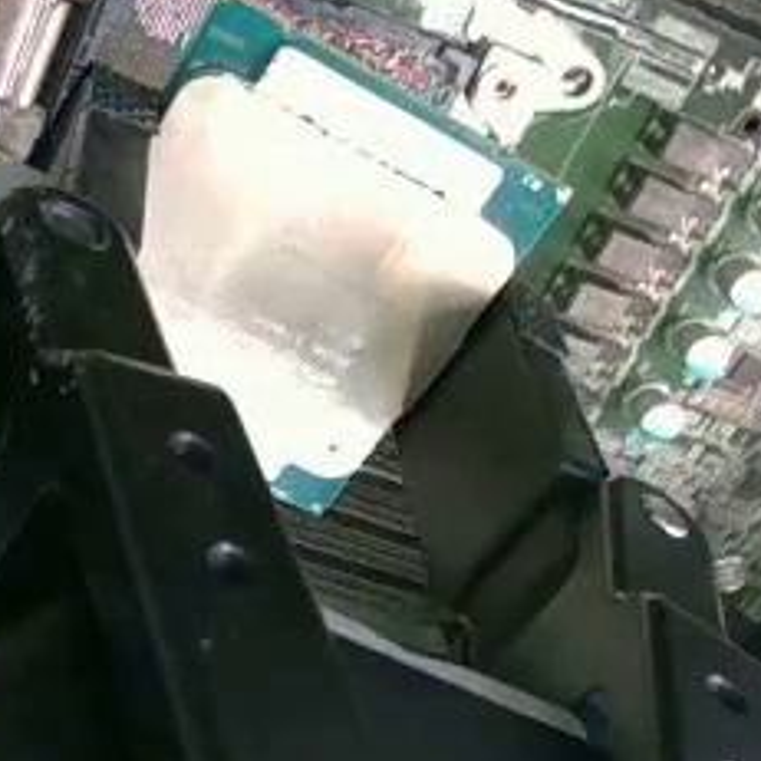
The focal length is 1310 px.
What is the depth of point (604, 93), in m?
0.214
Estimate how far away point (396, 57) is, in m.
0.207
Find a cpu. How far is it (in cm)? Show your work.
Position in the image: (324, 265)
Opposite edges: (156, 131), (444, 362)
Size in pixels = √((444 - 156)² + (362 - 131)²) = 369 px
Physical size ≈ 4.4 cm
Distance = focal length · physical size / size in pixels = 1310 · 4.4 / 369 = 15.6 cm
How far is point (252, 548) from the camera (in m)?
0.083
